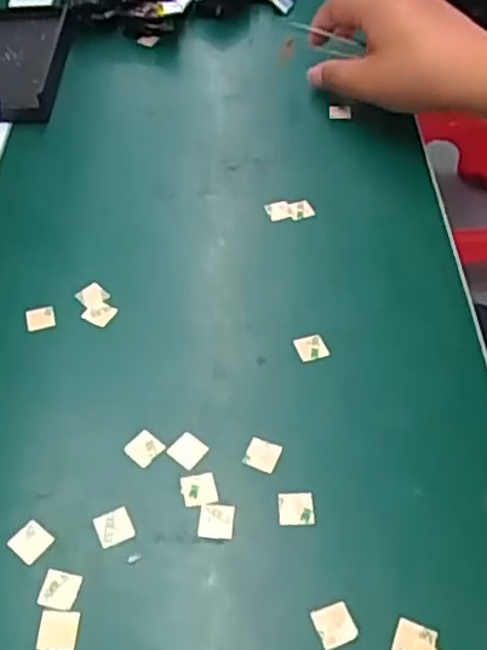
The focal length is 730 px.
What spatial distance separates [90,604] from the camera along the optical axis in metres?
0.310

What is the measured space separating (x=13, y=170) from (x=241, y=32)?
0.243m

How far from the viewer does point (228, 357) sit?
39.8 cm

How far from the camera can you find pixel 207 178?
48.7 centimetres

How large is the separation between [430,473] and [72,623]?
6.90 inches

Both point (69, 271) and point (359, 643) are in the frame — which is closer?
point (359, 643)

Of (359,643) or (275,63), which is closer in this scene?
(359,643)

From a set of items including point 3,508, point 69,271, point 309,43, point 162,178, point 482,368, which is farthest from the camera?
point 309,43

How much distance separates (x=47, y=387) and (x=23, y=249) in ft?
0.371

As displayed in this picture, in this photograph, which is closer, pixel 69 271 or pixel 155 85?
pixel 69 271

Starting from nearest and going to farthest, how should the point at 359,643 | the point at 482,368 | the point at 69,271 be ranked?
the point at 359,643
the point at 482,368
the point at 69,271

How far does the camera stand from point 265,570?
32.1cm

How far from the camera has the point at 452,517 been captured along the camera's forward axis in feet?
1.115

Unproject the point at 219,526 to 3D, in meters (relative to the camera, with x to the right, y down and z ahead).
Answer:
(-0.011, 0.091, 0.333)

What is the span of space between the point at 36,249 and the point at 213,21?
0.296m

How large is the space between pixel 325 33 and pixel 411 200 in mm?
151

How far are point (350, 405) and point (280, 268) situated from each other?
0.327 ft

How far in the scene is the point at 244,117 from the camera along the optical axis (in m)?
0.536

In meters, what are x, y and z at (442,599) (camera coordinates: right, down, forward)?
(0.083, 0.114, 0.314)

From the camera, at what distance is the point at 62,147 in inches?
20.53

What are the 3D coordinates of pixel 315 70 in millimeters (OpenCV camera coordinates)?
(53, -188, 542)

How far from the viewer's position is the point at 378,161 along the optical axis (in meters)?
0.512

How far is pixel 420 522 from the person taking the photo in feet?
1.108
